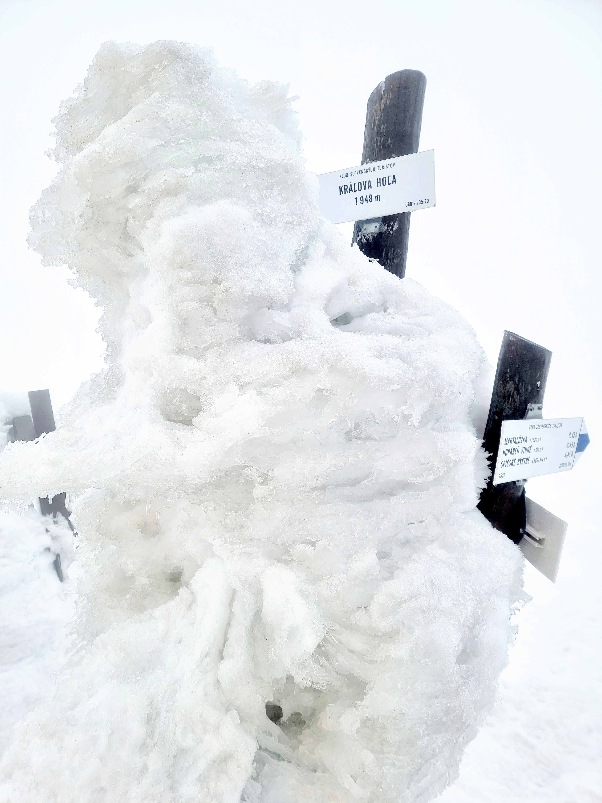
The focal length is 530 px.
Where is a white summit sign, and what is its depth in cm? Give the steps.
Position in the image: (379, 188)
Endpoints: (319, 202), (434, 175)
Apparent size = sqrt((434 - 319)^2 + (202 - 175)^2) = 118 px
True size ≈ 38.1 cm
Distance = focal length * true size / apparent size = 530 * 38.1 / 118 = 171.1 cm
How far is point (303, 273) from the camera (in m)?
1.067
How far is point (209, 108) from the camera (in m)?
1.028
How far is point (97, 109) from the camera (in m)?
1.075
